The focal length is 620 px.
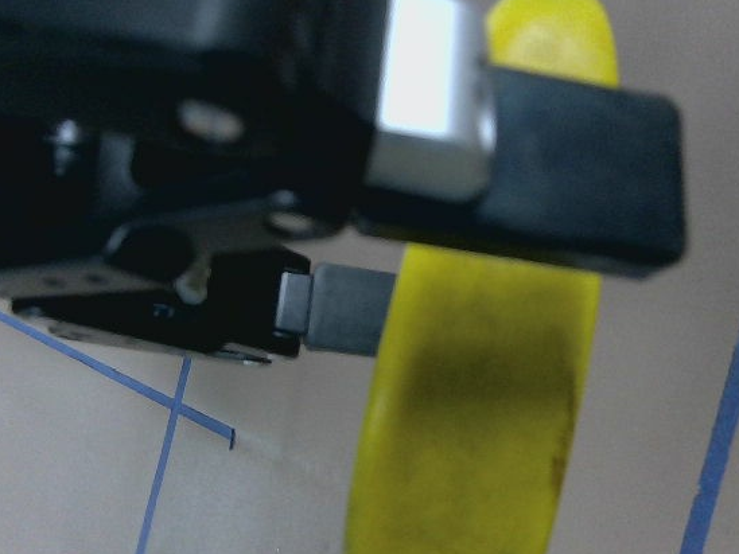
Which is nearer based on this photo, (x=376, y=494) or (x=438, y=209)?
(x=438, y=209)

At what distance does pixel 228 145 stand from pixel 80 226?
1.35 inches

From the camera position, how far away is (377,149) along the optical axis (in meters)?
0.063

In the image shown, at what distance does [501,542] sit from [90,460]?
23.06 inches

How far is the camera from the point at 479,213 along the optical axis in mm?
69

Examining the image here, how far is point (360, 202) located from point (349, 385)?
0.389 meters

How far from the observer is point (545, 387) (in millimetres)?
107

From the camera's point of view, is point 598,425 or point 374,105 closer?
point 374,105

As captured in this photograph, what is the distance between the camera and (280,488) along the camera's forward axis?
1.540 ft

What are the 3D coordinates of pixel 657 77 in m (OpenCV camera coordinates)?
(0.165, -0.114, 0.358)

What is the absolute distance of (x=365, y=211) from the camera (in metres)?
0.069

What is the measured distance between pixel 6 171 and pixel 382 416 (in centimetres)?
7.0

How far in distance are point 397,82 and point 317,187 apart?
1.3cm

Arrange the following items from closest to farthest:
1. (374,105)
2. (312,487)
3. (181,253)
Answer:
1. (374,105)
2. (181,253)
3. (312,487)

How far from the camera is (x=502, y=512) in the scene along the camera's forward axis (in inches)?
4.17

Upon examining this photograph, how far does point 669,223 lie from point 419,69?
0.034m

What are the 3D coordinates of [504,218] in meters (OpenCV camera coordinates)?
(0.015, -0.007, 0.070)

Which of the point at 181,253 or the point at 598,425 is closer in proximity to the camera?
the point at 181,253

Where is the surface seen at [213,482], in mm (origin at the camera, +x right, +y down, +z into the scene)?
(-128, 168, 507)

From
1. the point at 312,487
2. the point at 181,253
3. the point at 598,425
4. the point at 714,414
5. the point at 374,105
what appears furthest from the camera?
the point at 312,487

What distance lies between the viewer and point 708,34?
34.6 centimetres

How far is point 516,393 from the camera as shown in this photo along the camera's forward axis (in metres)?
0.107

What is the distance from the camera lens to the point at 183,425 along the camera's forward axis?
21.01 inches
